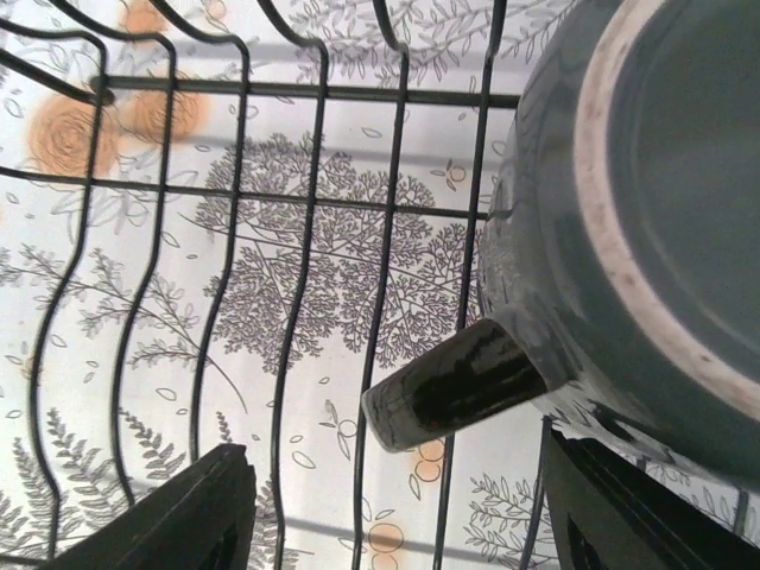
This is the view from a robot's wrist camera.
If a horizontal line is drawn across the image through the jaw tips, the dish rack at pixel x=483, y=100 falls above it.
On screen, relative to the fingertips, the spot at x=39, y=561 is lower.
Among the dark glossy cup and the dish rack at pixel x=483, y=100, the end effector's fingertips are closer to the dark glossy cup.
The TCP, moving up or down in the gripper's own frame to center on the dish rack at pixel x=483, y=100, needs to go 2.1 inches up.
